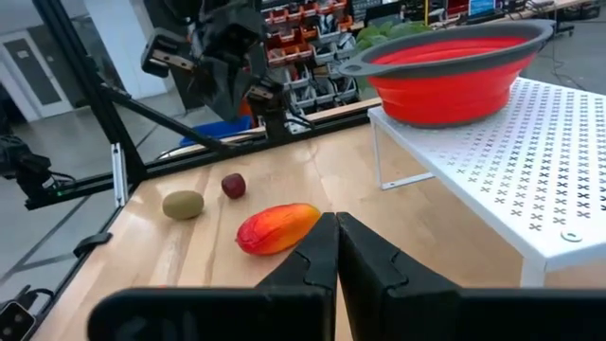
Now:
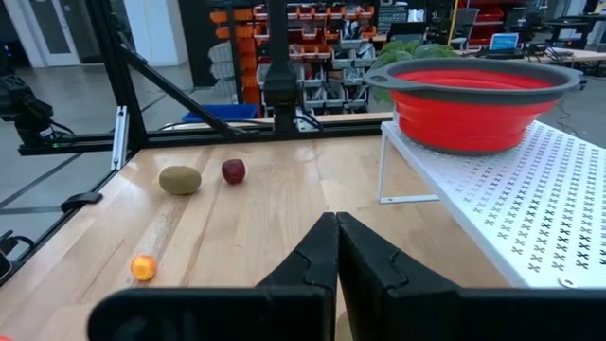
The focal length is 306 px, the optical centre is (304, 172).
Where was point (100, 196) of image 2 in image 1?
[110, 235]
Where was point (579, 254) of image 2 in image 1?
[579, 204]
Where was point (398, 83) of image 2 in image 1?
[372, 69]
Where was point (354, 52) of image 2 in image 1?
[335, 45]
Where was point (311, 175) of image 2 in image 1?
[311, 175]
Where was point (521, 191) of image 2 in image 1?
[514, 152]
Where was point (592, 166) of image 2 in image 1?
[582, 112]
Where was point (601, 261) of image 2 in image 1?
[602, 208]
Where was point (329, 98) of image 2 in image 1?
[318, 94]
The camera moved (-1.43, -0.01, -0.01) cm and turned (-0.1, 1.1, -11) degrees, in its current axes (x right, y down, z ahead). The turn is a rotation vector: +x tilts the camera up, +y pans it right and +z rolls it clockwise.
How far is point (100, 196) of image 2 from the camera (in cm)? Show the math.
In image 1: (110, 235)
Lens distortion: small
With the camera's turn undone = (110, 235) rotated by (0.1, -1.1, 11) degrees = (93, 196)
Disparity in x = 93 - 100 = -7 px, too small to triangulate
Depth ≈ 54.7 cm
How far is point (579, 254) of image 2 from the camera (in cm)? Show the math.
In image 1: (579, 204)
Lens distortion: small
With the camera's turn undone = (579, 204) rotated by (0.1, -1.1, 11) degrees = (558, 253)
Disparity in x = 558 - 579 = -21 px
Pixels from centre = 558 - 304 = 254 px
Depth = (focal length * move right - pixels from centre * move ahead) / disparity = (306 * (-1.43) - 254 * (-0.01)) / (-21) = (-437.58 - (-2.54)) / (-21) = -435.04 / (-21) = 20.7 cm
